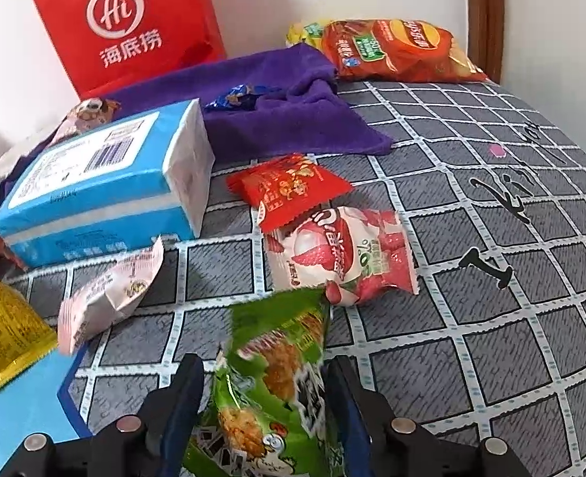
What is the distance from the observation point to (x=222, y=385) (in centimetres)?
8.1

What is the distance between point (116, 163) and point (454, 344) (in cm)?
19.2

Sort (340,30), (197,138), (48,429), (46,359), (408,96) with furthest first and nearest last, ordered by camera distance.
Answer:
1. (340,30)
2. (408,96)
3. (197,138)
4. (46,359)
5. (48,429)

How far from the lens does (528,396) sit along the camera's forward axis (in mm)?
96

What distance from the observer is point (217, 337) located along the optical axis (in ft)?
0.456

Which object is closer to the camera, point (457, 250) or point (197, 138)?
point (457, 250)

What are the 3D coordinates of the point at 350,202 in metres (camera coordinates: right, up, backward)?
(0.034, 0.022, -0.192)

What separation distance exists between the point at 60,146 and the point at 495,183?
0.325m

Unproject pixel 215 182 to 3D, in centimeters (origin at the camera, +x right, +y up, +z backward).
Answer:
(-5.5, 4.2, -22.9)

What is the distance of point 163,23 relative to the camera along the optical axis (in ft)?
1.108

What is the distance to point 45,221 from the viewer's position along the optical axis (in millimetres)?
164

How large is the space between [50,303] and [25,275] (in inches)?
2.02

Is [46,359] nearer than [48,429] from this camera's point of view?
No

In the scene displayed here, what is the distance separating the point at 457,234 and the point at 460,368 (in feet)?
0.261

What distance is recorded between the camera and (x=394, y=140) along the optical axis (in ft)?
0.775

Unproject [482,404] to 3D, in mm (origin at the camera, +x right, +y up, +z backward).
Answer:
(77, -62, -100)

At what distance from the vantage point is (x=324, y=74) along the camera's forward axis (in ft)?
0.854

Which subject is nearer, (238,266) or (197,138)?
(238,266)

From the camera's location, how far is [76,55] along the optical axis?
0.340m

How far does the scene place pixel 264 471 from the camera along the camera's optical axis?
7.4cm

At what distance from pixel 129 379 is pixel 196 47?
0.416 meters

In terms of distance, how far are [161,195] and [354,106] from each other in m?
0.208

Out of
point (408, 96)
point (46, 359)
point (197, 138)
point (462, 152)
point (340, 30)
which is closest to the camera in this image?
point (46, 359)
